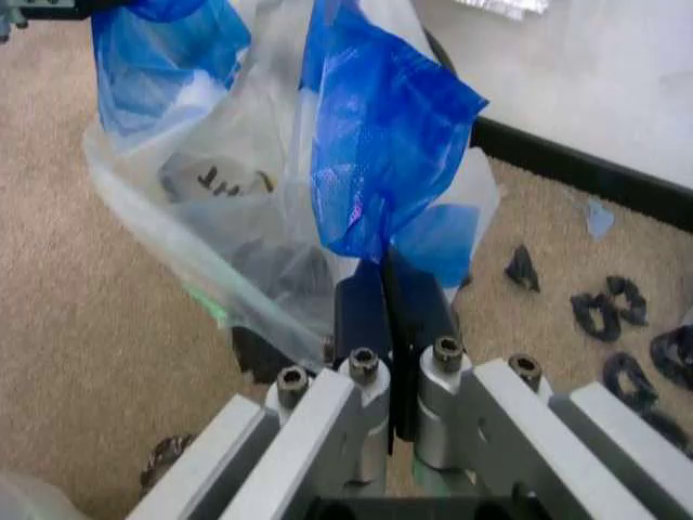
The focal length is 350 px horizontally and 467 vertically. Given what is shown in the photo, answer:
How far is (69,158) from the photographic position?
62.6 cm

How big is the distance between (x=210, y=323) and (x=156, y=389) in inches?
3.48

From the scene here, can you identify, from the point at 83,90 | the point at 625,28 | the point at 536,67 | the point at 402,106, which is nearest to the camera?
the point at 402,106

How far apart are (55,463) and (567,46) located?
743 mm

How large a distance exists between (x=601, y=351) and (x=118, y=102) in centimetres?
54.5

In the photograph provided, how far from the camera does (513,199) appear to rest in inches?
22.02

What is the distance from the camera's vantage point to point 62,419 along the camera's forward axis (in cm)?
42.4

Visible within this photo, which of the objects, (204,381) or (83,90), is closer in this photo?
(204,381)

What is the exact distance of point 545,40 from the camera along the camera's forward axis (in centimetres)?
46.6

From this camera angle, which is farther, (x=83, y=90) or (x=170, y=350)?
(x=83, y=90)

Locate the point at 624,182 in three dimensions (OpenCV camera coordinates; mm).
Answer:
(421, -90, 523)

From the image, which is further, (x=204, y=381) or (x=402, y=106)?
(x=204, y=381)

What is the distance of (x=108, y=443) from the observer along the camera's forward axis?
0.41 metres

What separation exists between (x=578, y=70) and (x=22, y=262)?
0.83 meters

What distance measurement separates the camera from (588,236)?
1.723ft

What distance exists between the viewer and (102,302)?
0.49m

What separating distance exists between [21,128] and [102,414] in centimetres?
52.1

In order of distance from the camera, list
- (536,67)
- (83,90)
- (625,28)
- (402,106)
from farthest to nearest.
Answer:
(83,90), (536,67), (625,28), (402,106)

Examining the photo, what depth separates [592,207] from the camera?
542mm

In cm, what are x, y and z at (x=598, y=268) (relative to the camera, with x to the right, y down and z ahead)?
(36.6, 0.6, 50.2)

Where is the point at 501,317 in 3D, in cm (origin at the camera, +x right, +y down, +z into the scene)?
(21.3, 5.6, 47.3)

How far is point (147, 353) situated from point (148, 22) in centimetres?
36.2

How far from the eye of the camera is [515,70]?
1.663ft
